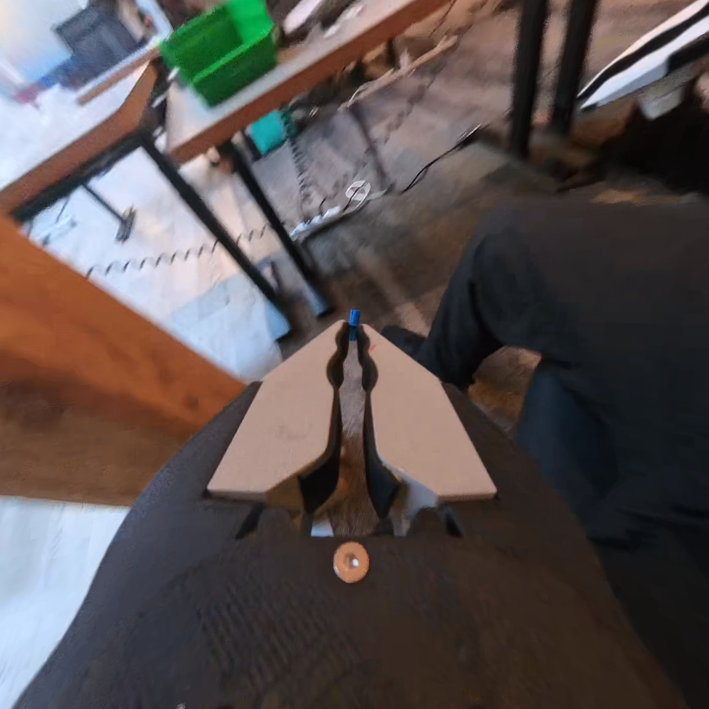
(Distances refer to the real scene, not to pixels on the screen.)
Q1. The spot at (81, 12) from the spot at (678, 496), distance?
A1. 3609 mm

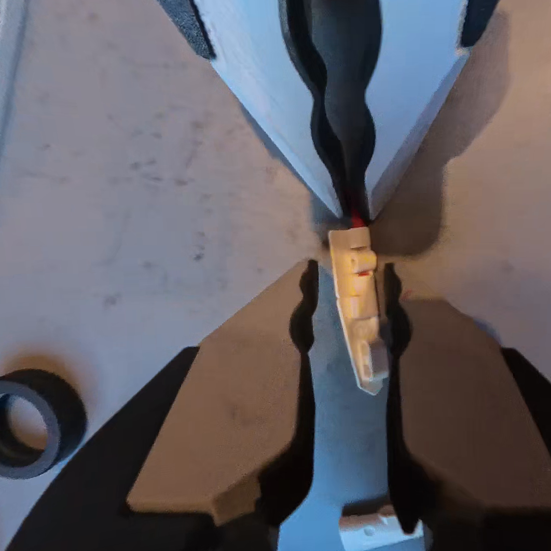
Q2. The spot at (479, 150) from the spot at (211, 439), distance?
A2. 127 mm

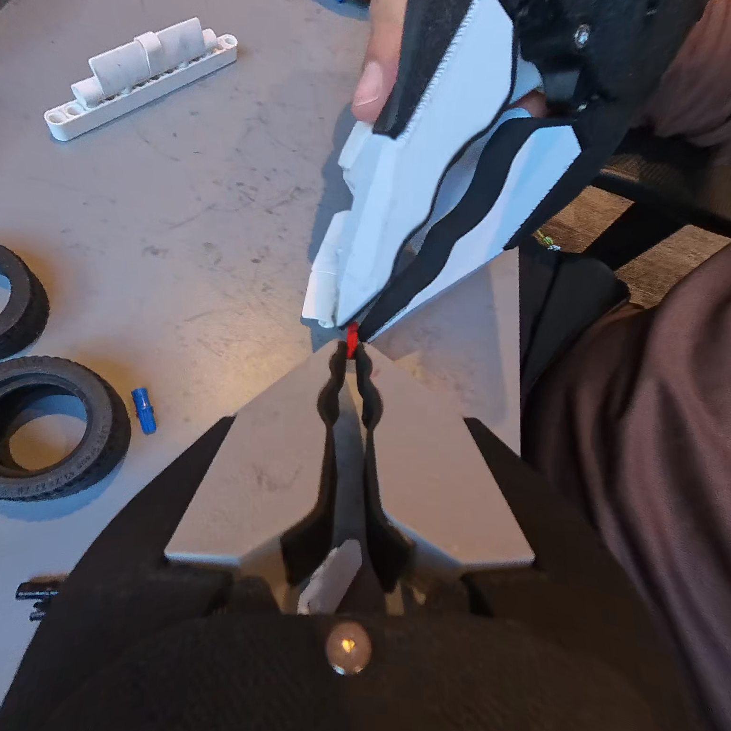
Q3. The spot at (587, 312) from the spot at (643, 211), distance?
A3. 129 mm

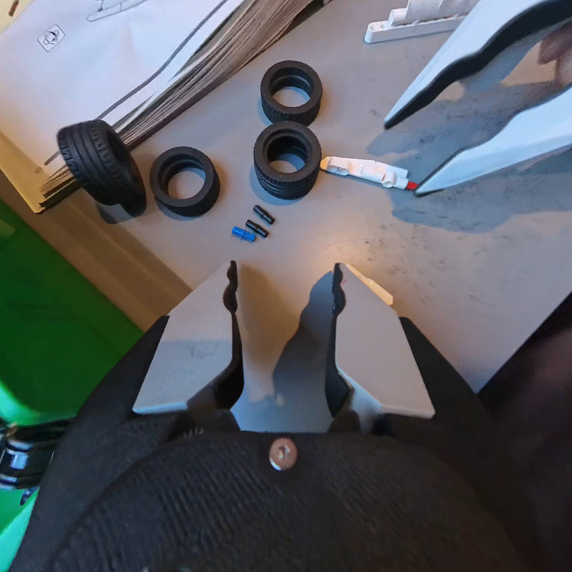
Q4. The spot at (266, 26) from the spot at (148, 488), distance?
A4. 255 mm

